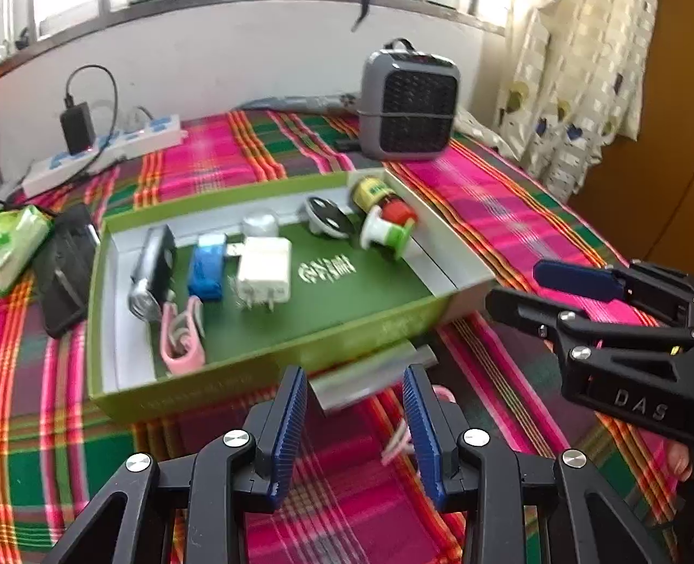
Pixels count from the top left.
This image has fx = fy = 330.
<question>What distance separates the black phone at x=65, y=271 from the power strip at x=109, y=153, in inches? Round it.</question>
<answer>about 9 inches</answer>
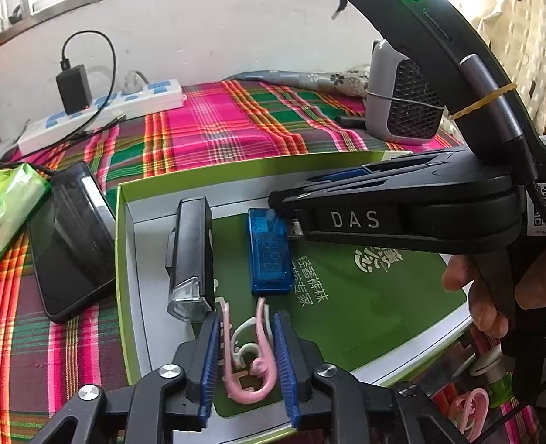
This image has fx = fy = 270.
<question>What distance separates the black phone at x=70, y=237 from the black bike light at x=190, y=253, in inches? Round it.</question>
<answer>about 4 inches</answer>
